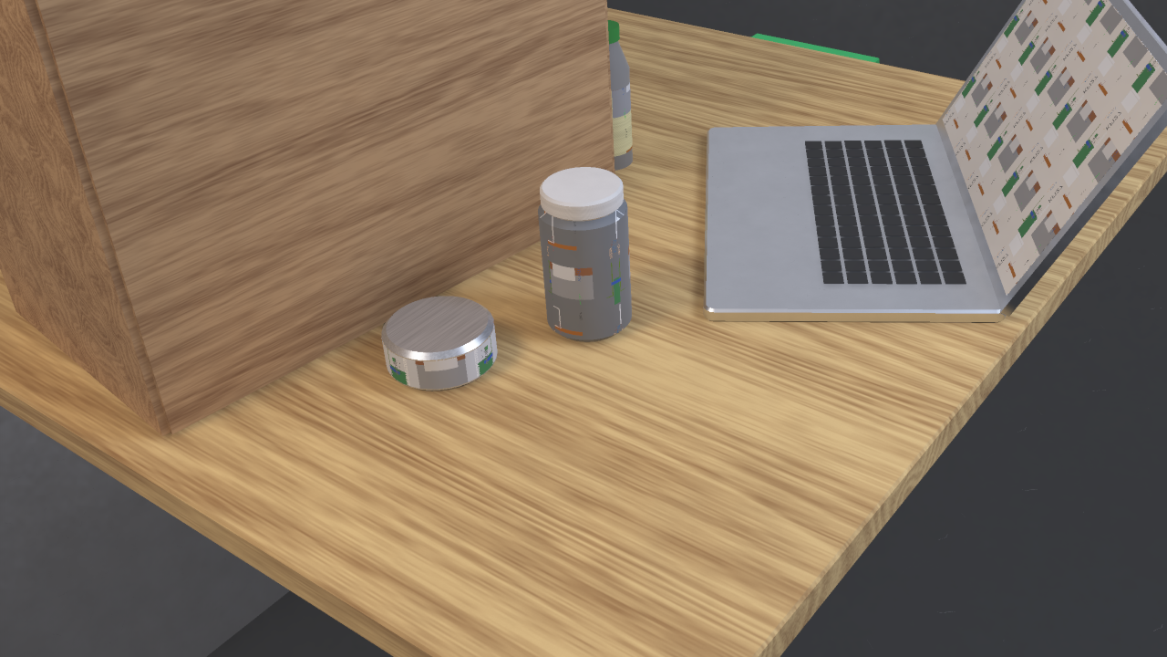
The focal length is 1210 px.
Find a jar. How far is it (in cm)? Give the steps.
Position in the image: (585, 254)
Endpoints: (581, 167), (588, 341)
Size in the image = √((588 - 581)² + (341 - 167)²) = 174 px
Physical size ≈ 13.3 cm
Depth = focal length × physical size / size in the image = 1210 × 13.3 / 174 = 92.5 cm
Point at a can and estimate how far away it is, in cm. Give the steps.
Position in the image: (439, 343)
Endpoints: (384, 352), (494, 334)
Size in the image = √((494 - 384)² + (352 - 334)²) = 111 px
Physical size ≈ 8.2 cm
Depth = focal length × physical size / size in the image = 1210 × 8.2 / 111 = 89.4 cm
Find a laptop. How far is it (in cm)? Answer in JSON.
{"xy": [940, 184], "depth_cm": 110.0}
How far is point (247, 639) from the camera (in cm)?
191.2
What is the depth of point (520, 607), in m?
0.717
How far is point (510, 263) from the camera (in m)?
1.050
